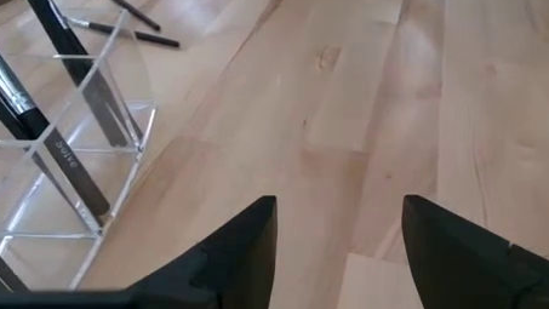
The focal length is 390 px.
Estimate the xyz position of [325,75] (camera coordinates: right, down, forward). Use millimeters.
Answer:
(44, -68, 333)

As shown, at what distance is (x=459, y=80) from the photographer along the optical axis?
319 millimetres

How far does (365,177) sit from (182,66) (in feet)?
0.643

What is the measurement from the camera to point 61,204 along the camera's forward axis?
0.255 m

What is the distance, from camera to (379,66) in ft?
1.113

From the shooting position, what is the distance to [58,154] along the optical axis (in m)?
0.224

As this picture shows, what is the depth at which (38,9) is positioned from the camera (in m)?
0.246

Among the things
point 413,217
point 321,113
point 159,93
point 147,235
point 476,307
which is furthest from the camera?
point 159,93

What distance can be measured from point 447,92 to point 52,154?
280mm

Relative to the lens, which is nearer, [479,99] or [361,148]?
[361,148]

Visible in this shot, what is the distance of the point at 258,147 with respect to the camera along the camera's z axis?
279 millimetres

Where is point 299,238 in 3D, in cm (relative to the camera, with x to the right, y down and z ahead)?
(1.5, 4.8, 22.7)

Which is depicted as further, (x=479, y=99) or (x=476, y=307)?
(x=479, y=99)

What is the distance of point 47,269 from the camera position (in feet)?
0.735

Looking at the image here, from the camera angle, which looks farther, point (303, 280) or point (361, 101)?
point (361, 101)

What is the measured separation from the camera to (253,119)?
11.79 inches

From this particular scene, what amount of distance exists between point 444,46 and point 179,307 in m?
0.373

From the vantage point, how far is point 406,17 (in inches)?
15.57

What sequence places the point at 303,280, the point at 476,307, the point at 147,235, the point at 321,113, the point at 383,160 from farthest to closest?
the point at 321,113, the point at 383,160, the point at 147,235, the point at 303,280, the point at 476,307

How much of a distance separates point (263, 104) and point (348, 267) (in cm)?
14.9

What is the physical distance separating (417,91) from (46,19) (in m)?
0.264

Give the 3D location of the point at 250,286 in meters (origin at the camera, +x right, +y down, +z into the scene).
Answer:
(-0.005, 0.025, 0.077)

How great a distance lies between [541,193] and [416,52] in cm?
17.0
